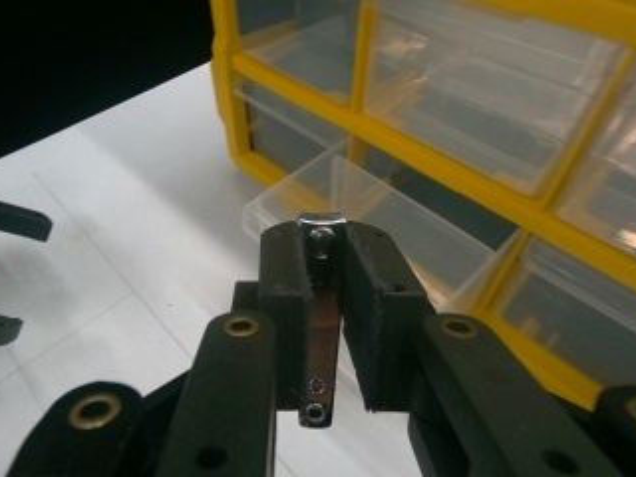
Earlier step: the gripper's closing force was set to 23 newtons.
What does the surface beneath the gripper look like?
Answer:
It is a flat white surface with thin lines across it.
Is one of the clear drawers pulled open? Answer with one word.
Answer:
Yes
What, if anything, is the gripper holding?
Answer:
The gripper is holding a small, narrow object with a dark reddish-brown side and shiny metal ends.
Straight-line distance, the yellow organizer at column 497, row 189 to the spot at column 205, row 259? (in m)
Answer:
0.222 m
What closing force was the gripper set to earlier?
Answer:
The gripper's closing force was set to 23 newtons.
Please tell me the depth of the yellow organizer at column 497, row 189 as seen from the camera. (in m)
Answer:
0.230 m
